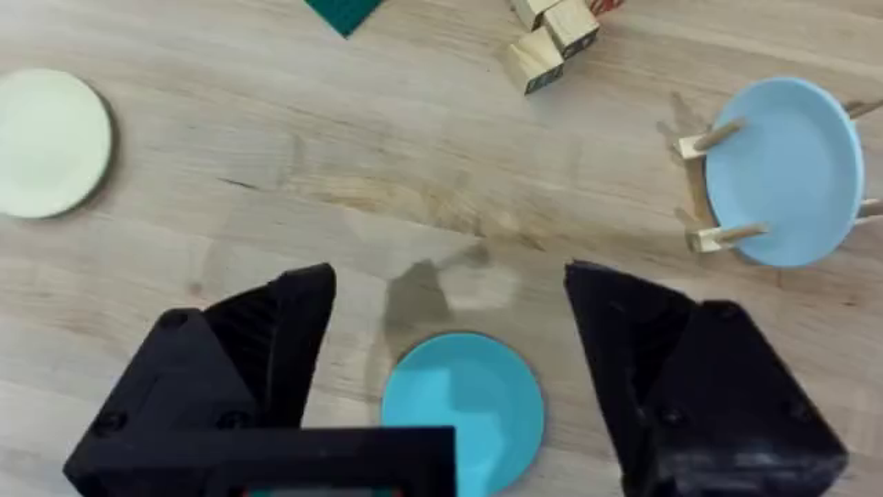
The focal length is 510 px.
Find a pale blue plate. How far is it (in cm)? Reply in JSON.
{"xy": [780, 169], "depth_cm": 30.3}
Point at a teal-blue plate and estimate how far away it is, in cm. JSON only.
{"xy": [462, 401], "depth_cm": 36.0}
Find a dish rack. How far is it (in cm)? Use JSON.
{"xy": [711, 138], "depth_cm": 33.9}
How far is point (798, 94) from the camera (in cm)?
28.0
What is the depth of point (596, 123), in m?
0.38
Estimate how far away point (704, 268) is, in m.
0.37
